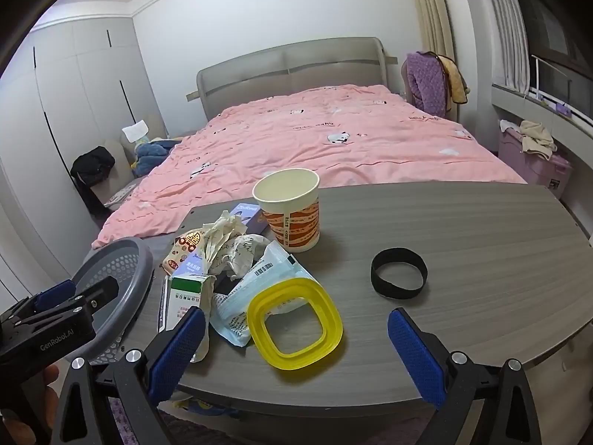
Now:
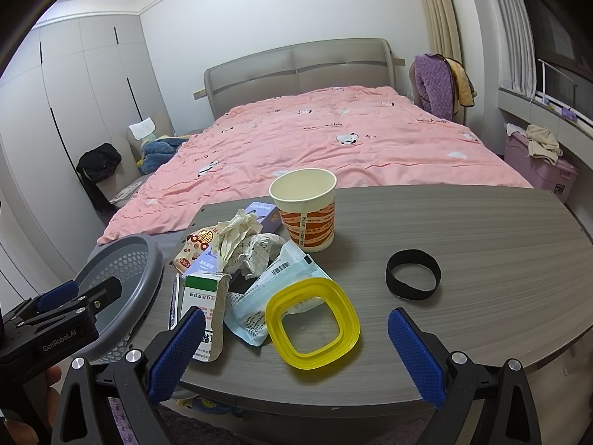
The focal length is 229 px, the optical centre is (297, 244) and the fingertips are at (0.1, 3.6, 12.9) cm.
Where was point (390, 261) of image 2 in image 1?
[375, 260]
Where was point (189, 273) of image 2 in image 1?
[176, 274]
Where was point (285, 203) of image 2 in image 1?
[267, 204]
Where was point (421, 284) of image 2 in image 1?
[408, 283]
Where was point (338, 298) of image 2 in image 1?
[321, 299]
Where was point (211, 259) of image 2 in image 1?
[198, 261]
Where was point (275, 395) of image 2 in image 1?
[263, 396]
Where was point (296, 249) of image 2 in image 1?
[279, 250]
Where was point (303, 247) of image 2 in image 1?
[287, 248]
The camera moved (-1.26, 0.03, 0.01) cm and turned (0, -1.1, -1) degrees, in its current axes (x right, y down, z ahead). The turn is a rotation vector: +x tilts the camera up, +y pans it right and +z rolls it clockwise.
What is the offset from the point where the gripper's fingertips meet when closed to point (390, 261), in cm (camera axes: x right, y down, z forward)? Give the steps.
In image 1: (375, 260)
Lens distortion: too large to triangulate
Depth ≈ 21.9 cm
Right of the camera ≈ 9.5 cm
Down from the camera ≈ 1.7 cm
From the fingertips = (right, down, depth) - fingertips = (9.5, 1.7, 21.9) - (0.1, 3.6, 12.9) = (9.4, -1.9, 9.0) cm
Is that point where the fingertips would close? no
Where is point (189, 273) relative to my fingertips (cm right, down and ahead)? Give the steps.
In image 1: (176, 274)
Lens distortion: too large to triangulate
Depth ≈ 24.2 cm
Right of the camera ≈ -12.4 cm
Down from the camera ≈ 3.3 cm
From the fingertips = (right, down, depth) - fingertips = (-12.4, 3.3, 24.2) - (0.1, 3.6, 12.9) = (-12.5, -0.3, 11.3) cm
Is that point where the fingertips would close? no
